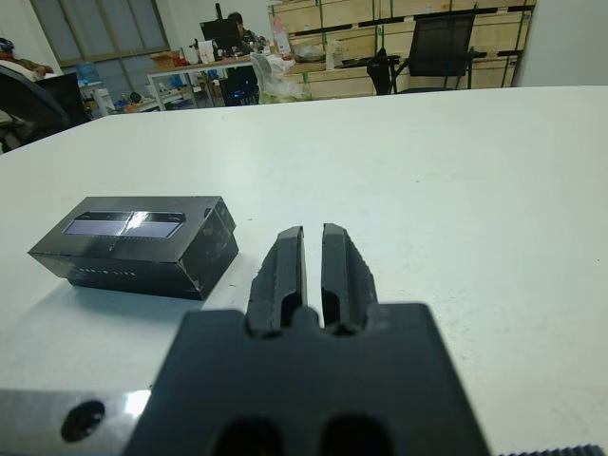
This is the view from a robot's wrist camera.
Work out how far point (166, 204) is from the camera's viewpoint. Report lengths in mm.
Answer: 177 mm
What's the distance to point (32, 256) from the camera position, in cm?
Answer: 17.3 cm
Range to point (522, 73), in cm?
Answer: 198.9 cm
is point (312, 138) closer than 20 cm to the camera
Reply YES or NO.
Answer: NO
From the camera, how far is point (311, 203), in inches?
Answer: 9.8 in
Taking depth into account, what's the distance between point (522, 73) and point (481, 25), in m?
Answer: 0.455 m
